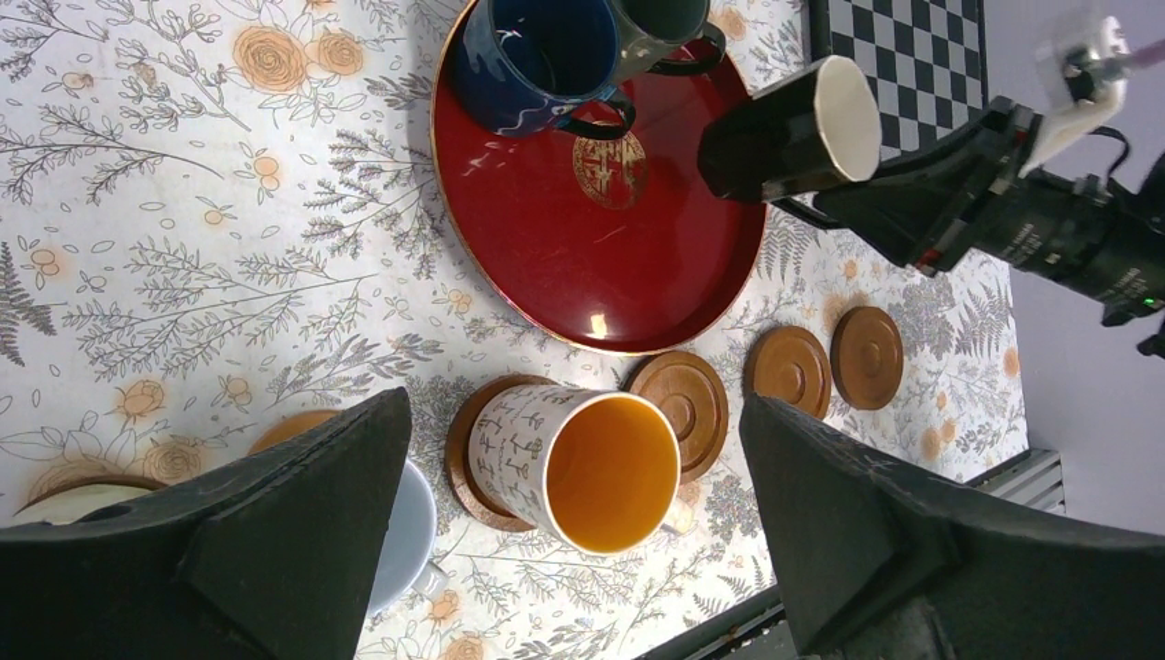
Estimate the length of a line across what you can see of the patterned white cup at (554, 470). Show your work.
Actual size ≈ 13.2 cm
Edges: (471, 470), (679, 470)
Size in pixels = 679 - 471 = 208 px
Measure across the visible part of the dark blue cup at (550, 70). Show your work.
Actual size ≈ 10.5 cm
Edges: (454, 70), (614, 70)
Size in pixels = 614 - 454 = 160 px
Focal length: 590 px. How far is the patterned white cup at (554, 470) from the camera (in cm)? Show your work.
Depth = focal length * actual size / size in pixels = 590 * 13.2 / 208 = 37.4 cm
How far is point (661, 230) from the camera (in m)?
0.49
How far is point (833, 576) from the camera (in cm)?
9.7
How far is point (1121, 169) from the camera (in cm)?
72.3
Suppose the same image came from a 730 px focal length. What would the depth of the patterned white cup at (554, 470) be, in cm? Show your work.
Depth = focal length * actual size / size in pixels = 730 * 13.2 / 208 = 46.3 cm
